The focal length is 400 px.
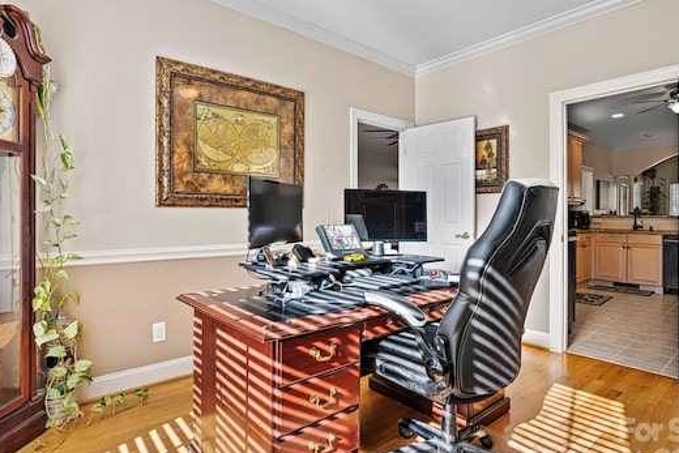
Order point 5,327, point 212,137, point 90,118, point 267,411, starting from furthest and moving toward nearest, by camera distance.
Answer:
point 212,137 > point 90,118 > point 5,327 > point 267,411

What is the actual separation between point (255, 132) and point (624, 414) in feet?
9.84

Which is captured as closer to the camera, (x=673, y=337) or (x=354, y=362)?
(x=354, y=362)

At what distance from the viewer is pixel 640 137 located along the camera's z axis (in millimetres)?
6885

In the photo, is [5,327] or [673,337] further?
[673,337]

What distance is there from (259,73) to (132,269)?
1732mm

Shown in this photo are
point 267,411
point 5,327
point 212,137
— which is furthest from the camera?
point 212,137

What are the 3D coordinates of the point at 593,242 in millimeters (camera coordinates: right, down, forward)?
(4162, 247, 6615)

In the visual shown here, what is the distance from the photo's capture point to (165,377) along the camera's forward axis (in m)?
2.72

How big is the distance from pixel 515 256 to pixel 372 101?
2.96 meters

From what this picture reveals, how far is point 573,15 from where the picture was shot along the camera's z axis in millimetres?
3193

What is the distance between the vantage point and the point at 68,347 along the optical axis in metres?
2.22

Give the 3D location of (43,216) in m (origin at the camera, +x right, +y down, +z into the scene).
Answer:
(-1.67, -0.06, 2.24)

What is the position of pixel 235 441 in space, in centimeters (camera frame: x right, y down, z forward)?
(-39, 80, 151)

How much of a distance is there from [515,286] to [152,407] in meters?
2.13

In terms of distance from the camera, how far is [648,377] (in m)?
2.83

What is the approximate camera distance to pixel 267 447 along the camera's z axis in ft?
4.43

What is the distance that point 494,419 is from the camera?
7.30ft

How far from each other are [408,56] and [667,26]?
2097 millimetres

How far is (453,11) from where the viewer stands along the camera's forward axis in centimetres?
317

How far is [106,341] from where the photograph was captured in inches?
97.3

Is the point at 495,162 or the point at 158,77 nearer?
the point at 158,77

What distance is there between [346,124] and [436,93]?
1170 mm
